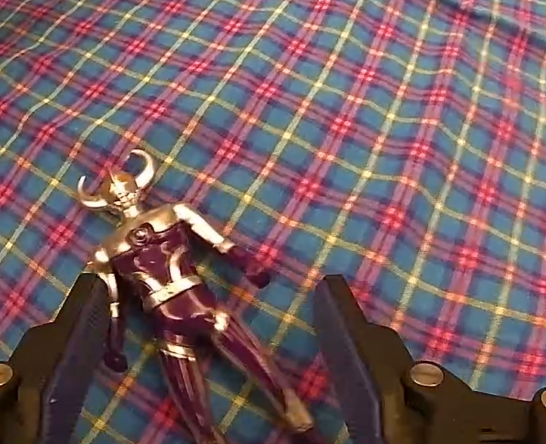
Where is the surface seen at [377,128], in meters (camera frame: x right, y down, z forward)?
(0.036, -0.030, 0.152)

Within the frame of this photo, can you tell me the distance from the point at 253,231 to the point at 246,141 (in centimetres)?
3.2

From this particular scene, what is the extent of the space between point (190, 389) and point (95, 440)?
32 millimetres

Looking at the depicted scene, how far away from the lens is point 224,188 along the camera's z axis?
0.469 ft

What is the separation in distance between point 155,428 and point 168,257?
4.7cm

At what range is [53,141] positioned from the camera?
0.149 meters

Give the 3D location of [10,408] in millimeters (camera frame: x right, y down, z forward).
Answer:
(-43, 33, 66)

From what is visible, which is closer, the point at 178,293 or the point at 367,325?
the point at 367,325

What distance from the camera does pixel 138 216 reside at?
0.129 meters

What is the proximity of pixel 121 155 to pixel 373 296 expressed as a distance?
91 mm

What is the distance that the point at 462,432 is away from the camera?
0.217ft

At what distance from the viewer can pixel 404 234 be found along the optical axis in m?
0.136

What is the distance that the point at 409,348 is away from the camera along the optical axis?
12.4 cm

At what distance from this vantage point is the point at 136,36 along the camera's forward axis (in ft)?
0.560

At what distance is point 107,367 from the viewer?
0.119m

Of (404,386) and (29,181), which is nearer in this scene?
(404,386)

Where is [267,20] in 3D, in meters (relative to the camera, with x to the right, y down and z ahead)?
(-0.001, -0.079, 0.174)

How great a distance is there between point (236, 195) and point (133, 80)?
6.2cm

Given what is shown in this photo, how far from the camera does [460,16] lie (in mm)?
175

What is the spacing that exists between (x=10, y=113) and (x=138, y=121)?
5.3 centimetres

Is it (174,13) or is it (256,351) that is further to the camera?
(174,13)

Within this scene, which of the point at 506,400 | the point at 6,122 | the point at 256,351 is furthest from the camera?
the point at 6,122

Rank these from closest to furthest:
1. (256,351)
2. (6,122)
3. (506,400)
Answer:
1. (506,400)
2. (256,351)
3. (6,122)
